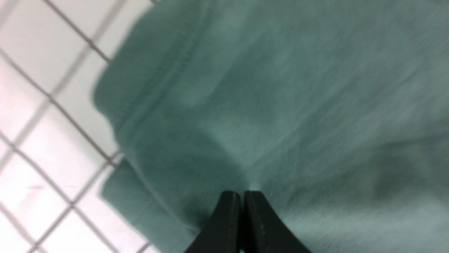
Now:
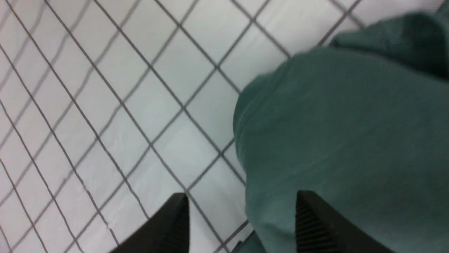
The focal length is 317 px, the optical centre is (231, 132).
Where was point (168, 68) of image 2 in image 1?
out of view
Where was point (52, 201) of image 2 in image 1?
out of view
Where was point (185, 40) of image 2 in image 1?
out of view
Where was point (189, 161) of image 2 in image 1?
[53, 61]
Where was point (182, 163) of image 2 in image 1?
[44, 65]
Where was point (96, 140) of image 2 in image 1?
out of view
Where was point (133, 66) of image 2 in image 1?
out of view
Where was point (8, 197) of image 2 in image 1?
out of view
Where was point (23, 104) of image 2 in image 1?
out of view
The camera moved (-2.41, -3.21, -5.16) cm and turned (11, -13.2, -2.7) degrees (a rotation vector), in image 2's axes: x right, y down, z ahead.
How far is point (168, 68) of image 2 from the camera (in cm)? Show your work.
Match in image 1: out of view, so can't triangulate
Estimated depth: about 29.4 cm
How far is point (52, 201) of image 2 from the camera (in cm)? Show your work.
Match in image 1: out of view, so can't triangulate
Estimated depth: about 34.8 cm
